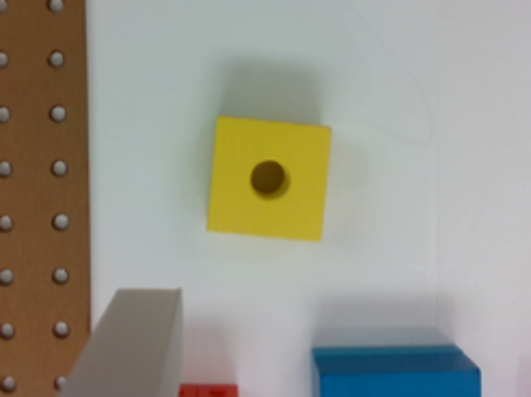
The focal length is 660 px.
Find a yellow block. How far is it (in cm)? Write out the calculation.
Location: (270, 175)
Edge pixels: (264, 236), (275, 122)
Size in pixels = √((275 - 264)² + (236 - 122)²) = 115 px
Real size ≈ 4.8 cm
Depth = focal length · real size / size in pixels = 660 · 4.8 / 115 = 27.5 cm
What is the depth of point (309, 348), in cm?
30.3
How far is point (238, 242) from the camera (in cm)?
30.2
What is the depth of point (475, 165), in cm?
30.2
